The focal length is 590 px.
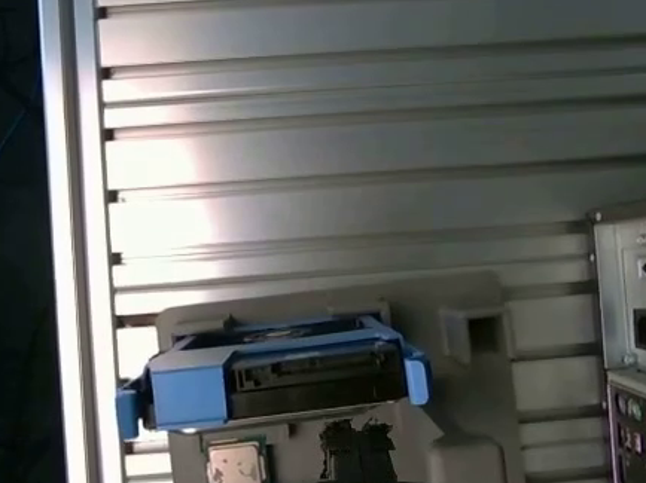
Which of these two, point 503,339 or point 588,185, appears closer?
point 503,339

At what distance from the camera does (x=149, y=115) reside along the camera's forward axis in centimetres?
37.3

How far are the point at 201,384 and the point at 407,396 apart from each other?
0.075 m

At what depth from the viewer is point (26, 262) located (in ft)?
3.814

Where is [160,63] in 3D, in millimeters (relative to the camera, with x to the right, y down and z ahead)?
(-105, -115, 375)

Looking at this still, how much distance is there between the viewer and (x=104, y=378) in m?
0.367

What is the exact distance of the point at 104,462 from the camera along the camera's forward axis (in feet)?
1.201

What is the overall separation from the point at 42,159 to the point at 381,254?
39.93 inches

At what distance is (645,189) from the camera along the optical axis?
1.262 feet

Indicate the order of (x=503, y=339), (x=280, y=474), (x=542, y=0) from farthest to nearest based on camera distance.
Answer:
(x=542, y=0) > (x=280, y=474) > (x=503, y=339)

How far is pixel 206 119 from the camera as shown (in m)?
0.375

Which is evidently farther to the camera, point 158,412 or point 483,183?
point 483,183

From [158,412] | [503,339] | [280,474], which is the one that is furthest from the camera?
[280,474]

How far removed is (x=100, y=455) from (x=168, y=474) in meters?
0.045

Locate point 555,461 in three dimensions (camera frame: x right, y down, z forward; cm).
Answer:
(14.9, 14.1, 37.7)

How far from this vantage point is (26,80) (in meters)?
1.177

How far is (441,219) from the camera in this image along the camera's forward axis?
379mm

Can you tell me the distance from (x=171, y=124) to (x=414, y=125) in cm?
15.5

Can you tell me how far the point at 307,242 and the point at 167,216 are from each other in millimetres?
90

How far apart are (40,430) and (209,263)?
993 mm

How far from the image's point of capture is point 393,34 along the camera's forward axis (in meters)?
0.381

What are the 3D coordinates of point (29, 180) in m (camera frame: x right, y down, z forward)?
(-0.592, -0.123, 1.170)

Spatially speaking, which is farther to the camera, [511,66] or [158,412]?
[511,66]
